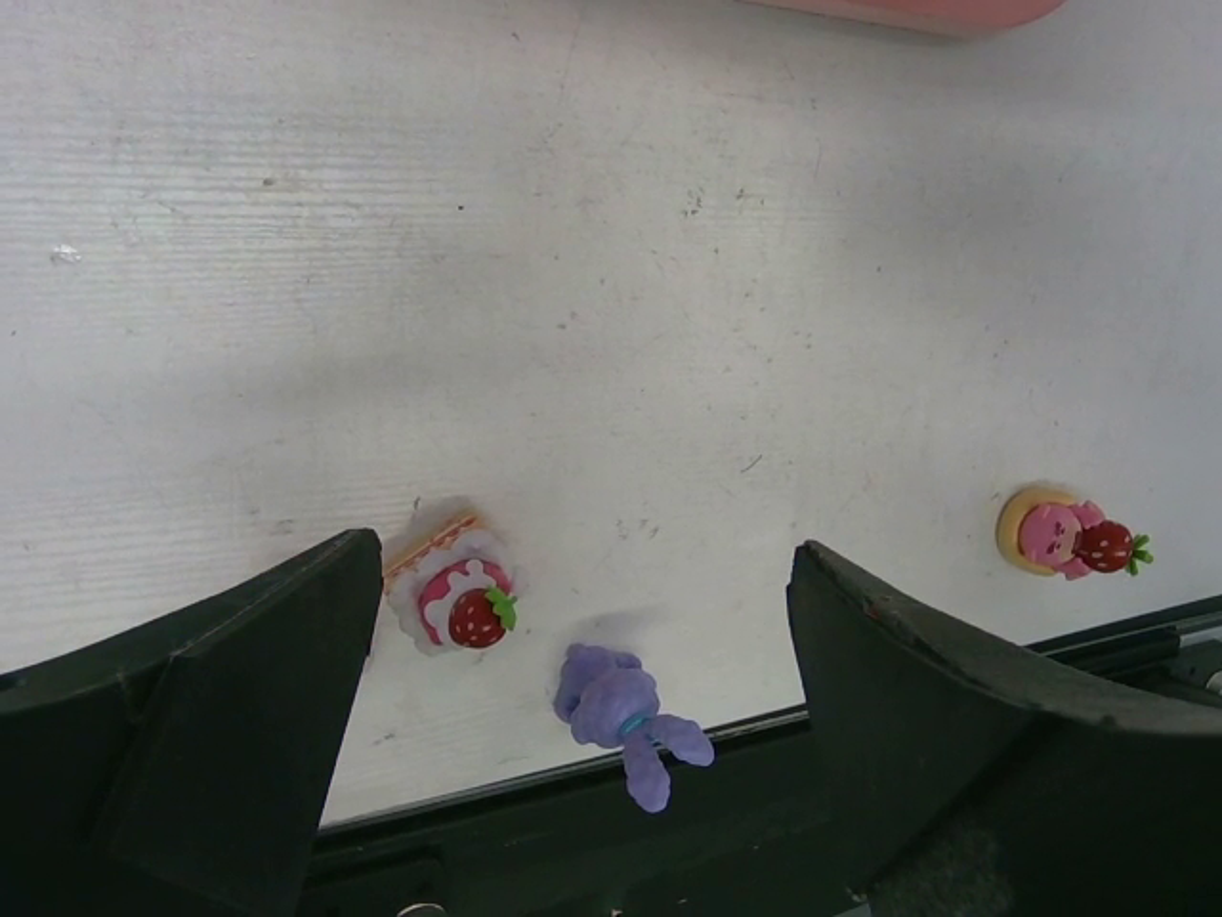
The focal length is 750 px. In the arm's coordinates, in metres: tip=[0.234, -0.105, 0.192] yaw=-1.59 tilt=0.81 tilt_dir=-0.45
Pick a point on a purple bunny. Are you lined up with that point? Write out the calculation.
Purple bunny: at (608, 705)
Going straight down, the gripper lands at: (427, 439)
Gap right in the image ~ 0.064 m
Gap up in the image ~ -0.110 m
Image right, in the arm's axes = (cos(yaw), sin(yaw)) = (cos(-1.59), sin(-1.59)) = (-0.019, -1.000)
Image up, in the arm's axes = (-sin(yaw), cos(yaw)) = (1.000, -0.019)
Move = gap right * image right + gap up * image up = 0.064 * (-0.019, -1.000) + (-0.110) * (1.000, -0.019) = (-0.111, -0.062) m
Target = tip + move = (0.234, -0.105) + (-0.111, -0.062) = (0.123, -0.167) m
Length of the move = sqrt((-0.111)**2 + (-0.062)**2) = 0.127 m
Lined up (within 0.02 m)? 0.127 >= 0.02, so no
